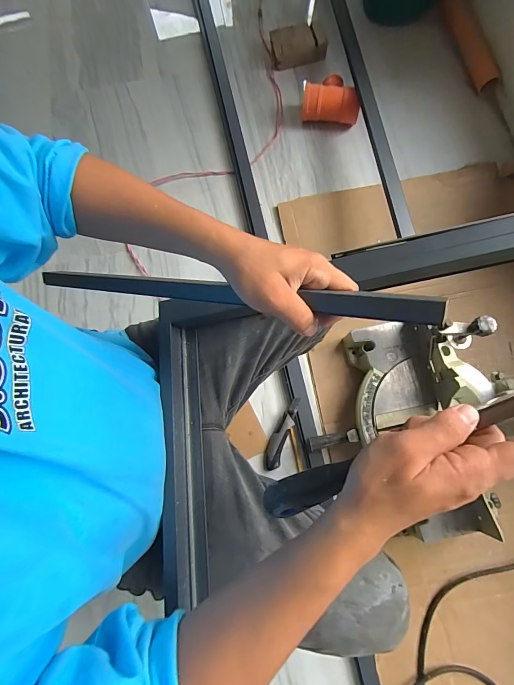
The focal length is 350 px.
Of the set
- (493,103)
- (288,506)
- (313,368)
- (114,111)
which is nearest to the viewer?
(288,506)

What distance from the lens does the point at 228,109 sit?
3.374ft

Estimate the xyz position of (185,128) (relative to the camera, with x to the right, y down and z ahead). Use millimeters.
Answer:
(-217, -654, 1054)

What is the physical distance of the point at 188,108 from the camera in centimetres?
105.6

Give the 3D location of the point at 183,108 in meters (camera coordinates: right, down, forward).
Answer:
(-0.224, -0.713, 1.055)

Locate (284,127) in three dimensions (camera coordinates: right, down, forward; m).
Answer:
(0.081, -0.640, 1.027)

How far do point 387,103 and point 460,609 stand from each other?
4.538ft

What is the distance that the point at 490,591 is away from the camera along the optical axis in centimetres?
72.7

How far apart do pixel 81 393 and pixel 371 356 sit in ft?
2.121

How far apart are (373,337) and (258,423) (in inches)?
13.24

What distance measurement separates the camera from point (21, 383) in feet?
0.774

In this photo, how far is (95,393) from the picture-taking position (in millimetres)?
305

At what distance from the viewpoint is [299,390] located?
0.815 meters

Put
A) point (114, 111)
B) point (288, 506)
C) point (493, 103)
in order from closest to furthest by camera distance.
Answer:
point (288, 506) < point (493, 103) < point (114, 111)

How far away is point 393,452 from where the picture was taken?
232 mm

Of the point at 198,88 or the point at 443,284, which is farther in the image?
the point at 198,88

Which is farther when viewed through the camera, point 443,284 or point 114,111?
point 114,111

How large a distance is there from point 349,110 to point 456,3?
1.698 feet

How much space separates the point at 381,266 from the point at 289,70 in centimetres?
101.4

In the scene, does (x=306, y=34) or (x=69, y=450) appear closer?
(x=69, y=450)

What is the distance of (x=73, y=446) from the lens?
10.31 inches

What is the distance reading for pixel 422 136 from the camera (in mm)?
1097

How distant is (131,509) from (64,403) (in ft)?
0.468
